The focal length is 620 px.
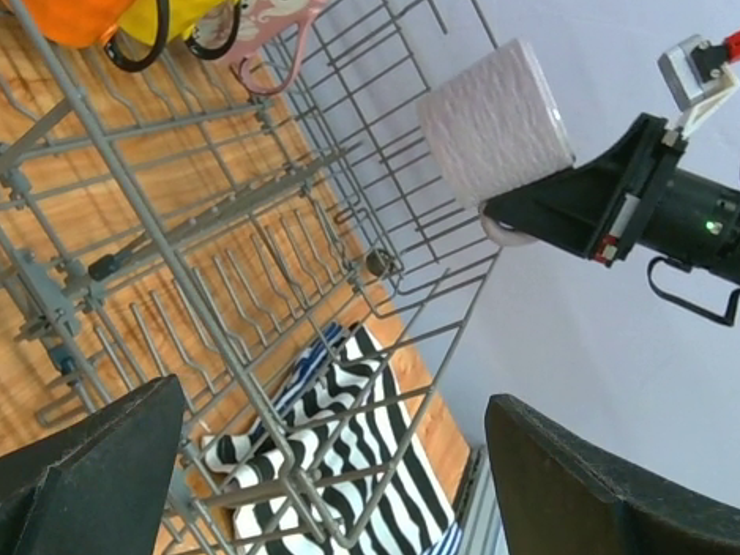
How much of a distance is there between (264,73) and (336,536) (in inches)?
18.83

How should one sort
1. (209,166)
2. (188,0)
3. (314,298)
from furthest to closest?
(314,298), (209,166), (188,0)

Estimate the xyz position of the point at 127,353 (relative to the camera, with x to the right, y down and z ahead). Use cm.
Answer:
(-15.7, 4.9, 38.6)

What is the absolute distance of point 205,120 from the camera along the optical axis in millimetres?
520

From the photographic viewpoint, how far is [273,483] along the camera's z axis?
273mm

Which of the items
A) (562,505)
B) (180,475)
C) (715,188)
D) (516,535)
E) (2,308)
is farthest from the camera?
(715,188)

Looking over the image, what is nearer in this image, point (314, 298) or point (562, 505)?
point (562, 505)

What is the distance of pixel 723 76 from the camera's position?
16.15 inches

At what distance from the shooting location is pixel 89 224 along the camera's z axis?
41.7 centimetres

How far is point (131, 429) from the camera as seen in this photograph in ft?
0.358

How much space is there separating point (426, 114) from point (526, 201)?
0.094m

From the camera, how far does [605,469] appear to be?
0.094 metres

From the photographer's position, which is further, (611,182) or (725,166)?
(725,166)

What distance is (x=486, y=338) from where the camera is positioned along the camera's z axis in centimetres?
83.6

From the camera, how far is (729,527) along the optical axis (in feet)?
0.230

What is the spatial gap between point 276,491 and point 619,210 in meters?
0.292

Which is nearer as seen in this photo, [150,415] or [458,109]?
[150,415]

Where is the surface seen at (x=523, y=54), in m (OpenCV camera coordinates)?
(0.098, -0.143, 0.413)

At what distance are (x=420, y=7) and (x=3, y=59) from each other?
46.1 centimetres

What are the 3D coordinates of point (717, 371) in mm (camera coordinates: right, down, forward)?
(418, 114, 755)

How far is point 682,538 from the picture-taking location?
0.065 m

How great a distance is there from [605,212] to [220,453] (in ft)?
1.034

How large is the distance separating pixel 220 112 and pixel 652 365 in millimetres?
593
